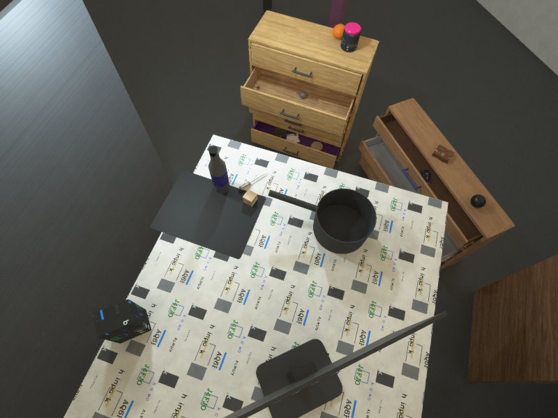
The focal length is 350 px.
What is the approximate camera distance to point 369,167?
224.6cm

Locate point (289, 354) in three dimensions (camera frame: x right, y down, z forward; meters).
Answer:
(0.033, 0.439, 1.049)

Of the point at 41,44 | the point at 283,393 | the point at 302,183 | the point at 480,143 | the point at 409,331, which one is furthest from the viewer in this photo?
the point at 480,143

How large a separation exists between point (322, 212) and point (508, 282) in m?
1.122

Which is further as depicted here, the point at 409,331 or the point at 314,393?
the point at 314,393

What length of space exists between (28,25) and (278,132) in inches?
64.53

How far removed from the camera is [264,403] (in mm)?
581

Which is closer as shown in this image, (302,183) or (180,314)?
(180,314)

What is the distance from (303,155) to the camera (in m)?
2.353

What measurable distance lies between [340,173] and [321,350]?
652mm

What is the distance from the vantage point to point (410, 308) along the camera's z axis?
1.128m

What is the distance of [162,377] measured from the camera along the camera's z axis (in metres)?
1.020

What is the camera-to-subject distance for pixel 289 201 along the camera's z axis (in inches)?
45.31

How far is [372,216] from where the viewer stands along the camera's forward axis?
1.176 meters

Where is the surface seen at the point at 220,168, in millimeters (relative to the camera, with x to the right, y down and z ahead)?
(-199, -135, 1171)

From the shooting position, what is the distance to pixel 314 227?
1.215 m

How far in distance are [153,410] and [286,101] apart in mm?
1486
